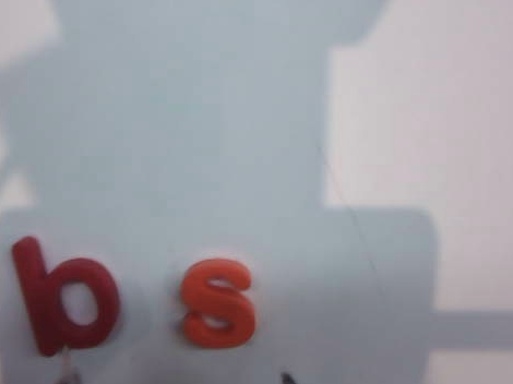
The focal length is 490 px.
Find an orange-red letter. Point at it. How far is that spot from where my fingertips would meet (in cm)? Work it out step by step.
Where the fingertips would meet: at (179, 382), depth ≈ 9.6 cm
Orange-red letter: at (209, 299), depth ≈ 13.2 cm
Forward = object depth − fingertip depth = 13.2 − 9.6 = 3.6 cm
Right of the fingertips ≈ 0.4 cm
Down from the fingertips ≈ -0.8 cm
Distance = √(forward² + right² + down²) = √(3.6² + 0.4² + (-0.8)²) = 3.7 cm
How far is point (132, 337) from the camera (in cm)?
13.9
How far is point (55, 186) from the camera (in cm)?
13.3
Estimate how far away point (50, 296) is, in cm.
13.2
